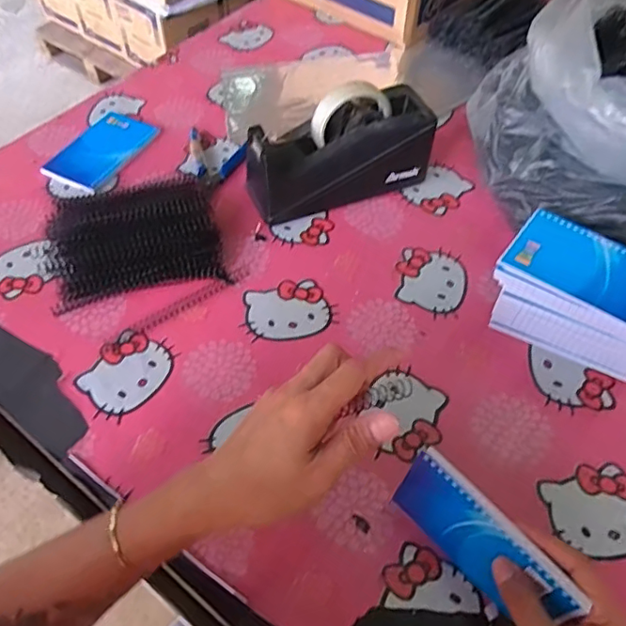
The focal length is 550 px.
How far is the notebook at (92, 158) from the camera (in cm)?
67.4
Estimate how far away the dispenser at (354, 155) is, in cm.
59.9
